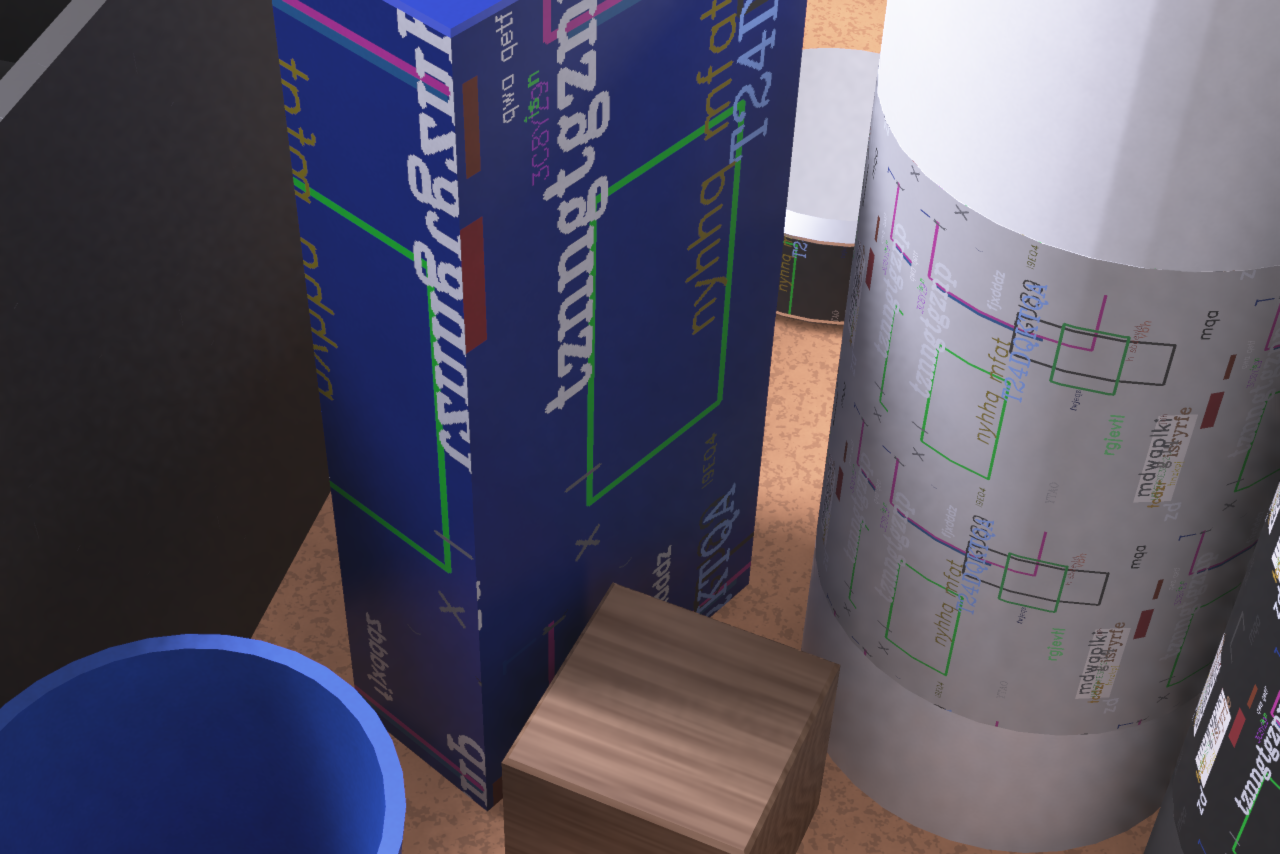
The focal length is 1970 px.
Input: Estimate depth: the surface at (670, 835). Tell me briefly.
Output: Somewhere near 35.1 cm.
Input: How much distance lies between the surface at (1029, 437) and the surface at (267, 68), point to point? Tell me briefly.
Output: Just about 16.3 cm.
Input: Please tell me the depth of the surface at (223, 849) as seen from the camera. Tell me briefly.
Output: The camera is 34.5 cm from the surface at (223, 849).
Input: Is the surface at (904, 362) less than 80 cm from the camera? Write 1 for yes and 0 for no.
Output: 1
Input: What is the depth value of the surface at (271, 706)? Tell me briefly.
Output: Its depth is about 32.1 cm.
